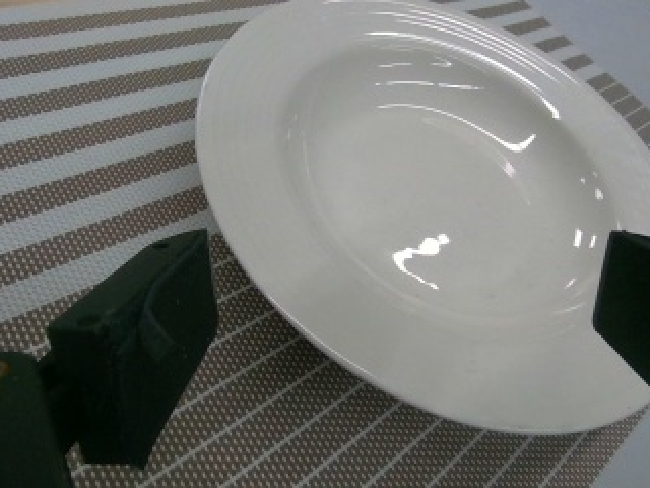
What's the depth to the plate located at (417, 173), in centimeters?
20.3
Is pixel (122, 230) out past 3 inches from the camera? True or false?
true
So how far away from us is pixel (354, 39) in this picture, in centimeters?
20.7
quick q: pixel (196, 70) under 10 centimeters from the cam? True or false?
false
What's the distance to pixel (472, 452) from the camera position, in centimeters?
14.8
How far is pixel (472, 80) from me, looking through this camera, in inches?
9.0
